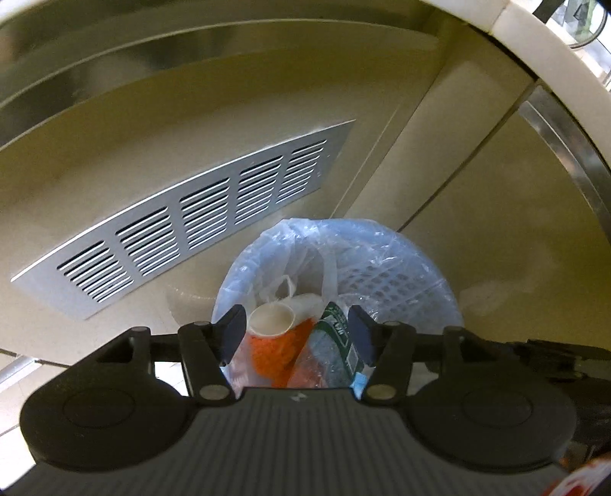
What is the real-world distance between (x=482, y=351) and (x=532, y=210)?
201 mm

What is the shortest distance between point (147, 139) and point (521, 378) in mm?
146

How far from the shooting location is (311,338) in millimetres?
252

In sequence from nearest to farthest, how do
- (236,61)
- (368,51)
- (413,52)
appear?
(236,61), (368,51), (413,52)

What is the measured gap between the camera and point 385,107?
20.0 centimetres

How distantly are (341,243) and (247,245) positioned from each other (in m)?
0.088

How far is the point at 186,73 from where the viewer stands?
8.0 centimetres

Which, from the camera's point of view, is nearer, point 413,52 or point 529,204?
point 413,52

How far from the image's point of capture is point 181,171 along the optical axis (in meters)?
0.122

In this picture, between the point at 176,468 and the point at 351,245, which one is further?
the point at 351,245

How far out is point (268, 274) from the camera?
0.805ft

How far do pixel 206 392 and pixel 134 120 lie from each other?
8.9 centimetres

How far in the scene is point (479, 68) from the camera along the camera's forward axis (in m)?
0.170

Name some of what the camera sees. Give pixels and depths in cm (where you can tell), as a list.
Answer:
- cardboard tube (273, 319): 26.8 cm
- silver vent grille (191, 218): 15.8 cm
- white mesh bin (386, 284)

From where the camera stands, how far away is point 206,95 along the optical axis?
3.74 inches

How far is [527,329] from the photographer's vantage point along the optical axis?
0.762ft

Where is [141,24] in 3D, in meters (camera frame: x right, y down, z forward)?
(-0.043, -0.060, 0.052)

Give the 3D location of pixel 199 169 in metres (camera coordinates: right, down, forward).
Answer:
(-0.048, -0.036, 0.130)
